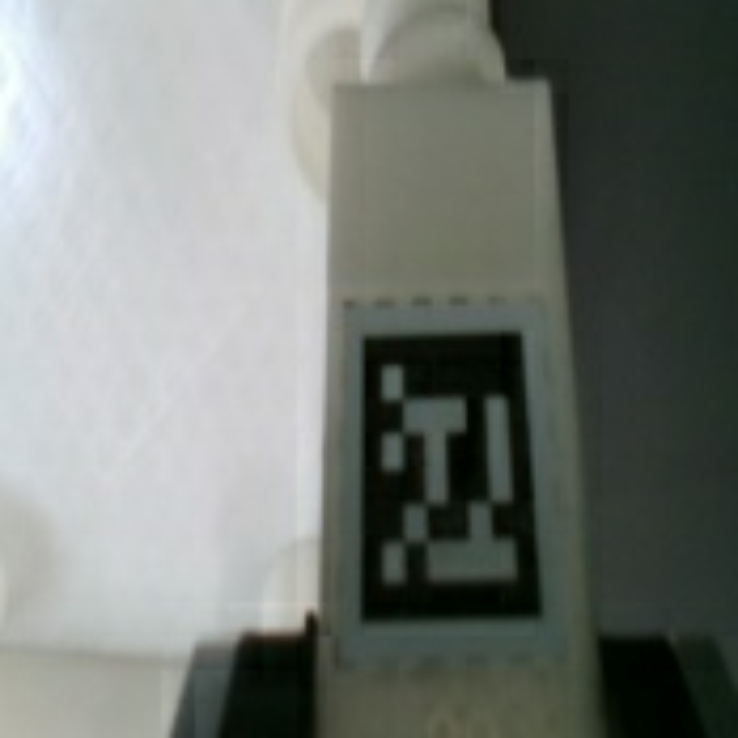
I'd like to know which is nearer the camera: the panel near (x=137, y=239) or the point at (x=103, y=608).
the panel near (x=137, y=239)

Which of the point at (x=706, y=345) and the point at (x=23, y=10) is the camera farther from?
the point at (x=706, y=345)

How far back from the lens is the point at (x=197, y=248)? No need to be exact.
19 centimeters

